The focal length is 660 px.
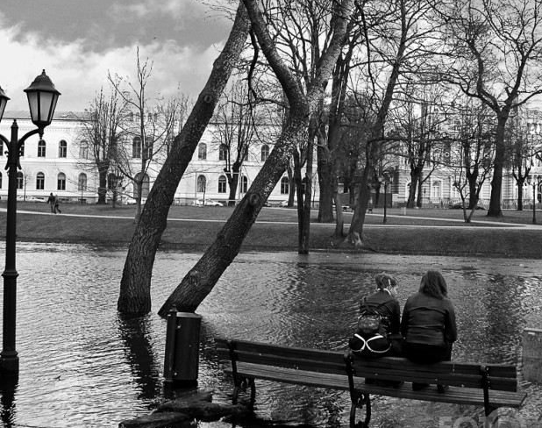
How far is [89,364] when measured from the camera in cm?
884

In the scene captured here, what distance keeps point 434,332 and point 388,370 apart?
1.94ft

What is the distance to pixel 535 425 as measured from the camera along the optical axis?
6.65m

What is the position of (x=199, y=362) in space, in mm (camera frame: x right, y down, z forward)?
(-1009, 2098, 9270)

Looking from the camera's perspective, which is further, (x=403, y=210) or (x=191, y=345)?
(x=403, y=210)

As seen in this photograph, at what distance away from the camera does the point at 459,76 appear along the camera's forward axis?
80.8 ft

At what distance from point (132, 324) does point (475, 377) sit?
7.24 m

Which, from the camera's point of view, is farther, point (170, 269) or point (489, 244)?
point (489, 244)

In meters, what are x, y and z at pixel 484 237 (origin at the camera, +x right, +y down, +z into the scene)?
(10.89, 1.18, 33.59)

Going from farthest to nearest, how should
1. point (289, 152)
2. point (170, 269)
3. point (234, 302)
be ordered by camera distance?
point (170, 269) > point (234, 302) > point (289, 152)

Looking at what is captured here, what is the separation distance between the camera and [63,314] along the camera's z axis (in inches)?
496

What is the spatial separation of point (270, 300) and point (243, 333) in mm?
3846

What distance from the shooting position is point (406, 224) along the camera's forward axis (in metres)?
40.2

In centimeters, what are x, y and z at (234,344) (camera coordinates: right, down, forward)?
(-39, 140, 708)

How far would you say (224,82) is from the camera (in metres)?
12.7

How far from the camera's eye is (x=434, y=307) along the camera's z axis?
6656 millimetres

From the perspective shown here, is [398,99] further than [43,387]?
Yes

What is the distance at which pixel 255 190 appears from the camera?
1211 centimetres

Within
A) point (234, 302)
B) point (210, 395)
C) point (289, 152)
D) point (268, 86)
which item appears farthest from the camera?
point (268, 86)

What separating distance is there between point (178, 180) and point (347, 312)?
174 inches

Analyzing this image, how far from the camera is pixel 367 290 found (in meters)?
17.1

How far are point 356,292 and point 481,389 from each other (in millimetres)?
10286

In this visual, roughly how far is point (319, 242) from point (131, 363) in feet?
80.0
